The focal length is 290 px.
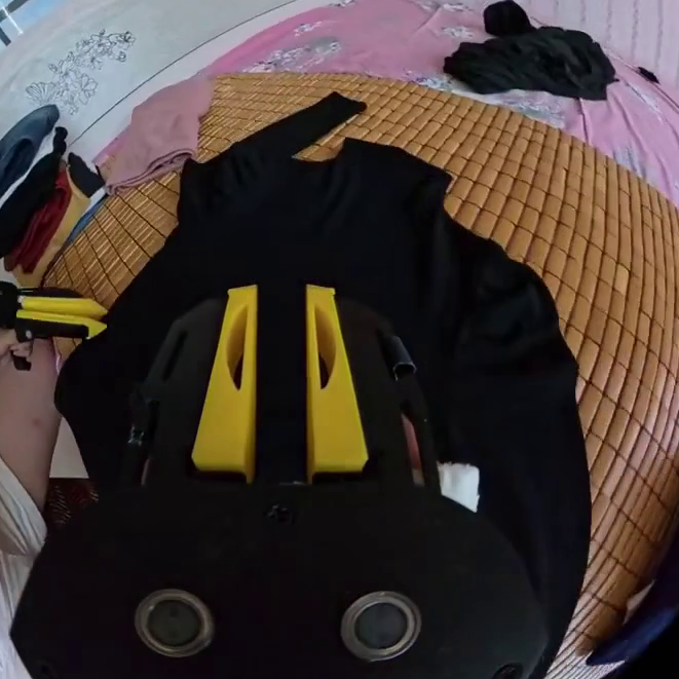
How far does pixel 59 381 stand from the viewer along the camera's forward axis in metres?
0.318

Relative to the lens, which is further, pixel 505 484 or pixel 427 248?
pixel 427 248

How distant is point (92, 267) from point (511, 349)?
2.141 feet

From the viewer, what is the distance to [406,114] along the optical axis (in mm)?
402

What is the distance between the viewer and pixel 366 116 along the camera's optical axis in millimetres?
413

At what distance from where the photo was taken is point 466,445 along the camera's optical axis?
0.234 metres

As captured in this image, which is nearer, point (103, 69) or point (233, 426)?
point (233, 426)

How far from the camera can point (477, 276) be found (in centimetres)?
27.8

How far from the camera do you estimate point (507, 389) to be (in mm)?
246

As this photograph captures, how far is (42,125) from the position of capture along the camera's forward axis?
26.1cm

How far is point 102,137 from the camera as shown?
0.553m

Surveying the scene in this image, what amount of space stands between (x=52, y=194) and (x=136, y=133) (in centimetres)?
26.0

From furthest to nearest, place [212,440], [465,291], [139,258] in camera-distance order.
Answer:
[139,258] > [465,291] > [212,440]

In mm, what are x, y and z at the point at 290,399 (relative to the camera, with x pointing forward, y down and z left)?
(270, 57, 45)

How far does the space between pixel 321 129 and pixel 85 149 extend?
2.693 feet

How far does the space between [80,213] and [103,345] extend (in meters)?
0.386

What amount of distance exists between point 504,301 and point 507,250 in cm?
8.4

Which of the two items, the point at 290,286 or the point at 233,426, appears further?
the point at 290,286

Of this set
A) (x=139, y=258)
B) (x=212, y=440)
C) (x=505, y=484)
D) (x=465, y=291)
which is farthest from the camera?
(x=139, y=258)

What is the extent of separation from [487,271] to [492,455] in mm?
172

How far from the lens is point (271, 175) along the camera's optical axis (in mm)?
360

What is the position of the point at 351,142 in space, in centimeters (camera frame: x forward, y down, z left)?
(35.1, -27.7, -2.9)

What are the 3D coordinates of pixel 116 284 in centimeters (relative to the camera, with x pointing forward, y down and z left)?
(36.7, -7.9, 35.8)
